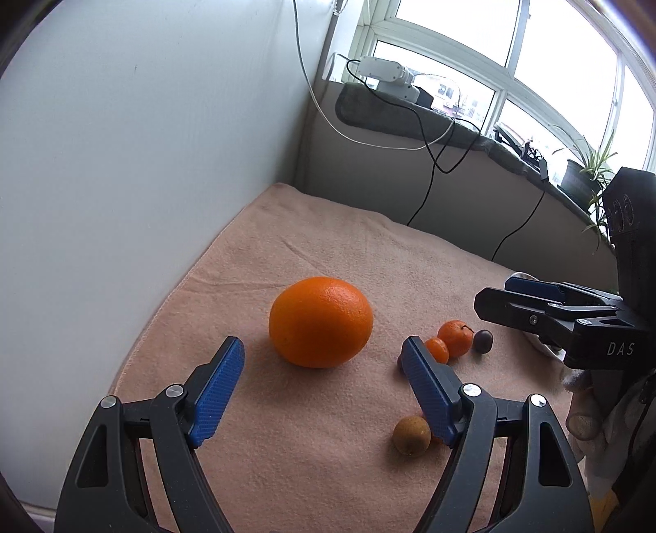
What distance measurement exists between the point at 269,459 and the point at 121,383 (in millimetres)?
112

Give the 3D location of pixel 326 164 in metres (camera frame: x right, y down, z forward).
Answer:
(0.008, -0.224, 0.487)

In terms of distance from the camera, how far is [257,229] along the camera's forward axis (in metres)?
0.285

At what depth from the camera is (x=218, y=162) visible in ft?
0.660

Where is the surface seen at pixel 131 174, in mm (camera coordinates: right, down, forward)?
(-107, -55, 103)

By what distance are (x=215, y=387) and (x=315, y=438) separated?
93 mm

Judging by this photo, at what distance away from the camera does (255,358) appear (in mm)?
172

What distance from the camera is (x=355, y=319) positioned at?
0.160 meters

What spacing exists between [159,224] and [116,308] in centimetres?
6.5

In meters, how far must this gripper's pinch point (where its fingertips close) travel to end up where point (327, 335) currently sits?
0.022

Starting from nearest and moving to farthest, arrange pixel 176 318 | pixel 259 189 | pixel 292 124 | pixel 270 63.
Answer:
pixel 176 318 < pixel 270 63 < pixel 259 189 < pixel 292 124

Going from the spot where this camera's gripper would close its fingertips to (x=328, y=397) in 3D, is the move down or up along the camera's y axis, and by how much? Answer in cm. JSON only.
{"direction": "down", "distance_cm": 5.3}

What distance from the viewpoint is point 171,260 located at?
178 mm

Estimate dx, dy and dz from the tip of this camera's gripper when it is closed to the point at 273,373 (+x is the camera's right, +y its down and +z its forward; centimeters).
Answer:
(-3.5, 3.7, 3.7)

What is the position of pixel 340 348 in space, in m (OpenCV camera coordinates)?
(0.011, 0.049, 0.158)

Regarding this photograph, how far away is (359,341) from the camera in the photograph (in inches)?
6.52

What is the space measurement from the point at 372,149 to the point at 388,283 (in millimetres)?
310

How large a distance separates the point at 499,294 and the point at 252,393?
165 mm

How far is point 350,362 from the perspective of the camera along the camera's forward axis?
7.54 inches

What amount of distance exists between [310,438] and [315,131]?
50.0 cm

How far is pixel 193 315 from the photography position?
0.183 m

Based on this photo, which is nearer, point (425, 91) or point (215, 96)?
point (215, 96)

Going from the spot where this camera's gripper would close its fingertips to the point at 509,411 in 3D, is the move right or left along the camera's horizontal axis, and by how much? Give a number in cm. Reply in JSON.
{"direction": "right", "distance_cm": 6.0}

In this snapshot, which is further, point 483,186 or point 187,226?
point 483,186

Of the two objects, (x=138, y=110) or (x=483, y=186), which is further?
(x=483, y=186)

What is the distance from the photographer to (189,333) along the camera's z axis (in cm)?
17.0

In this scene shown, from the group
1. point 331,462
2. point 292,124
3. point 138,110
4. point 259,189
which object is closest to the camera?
point 138,110
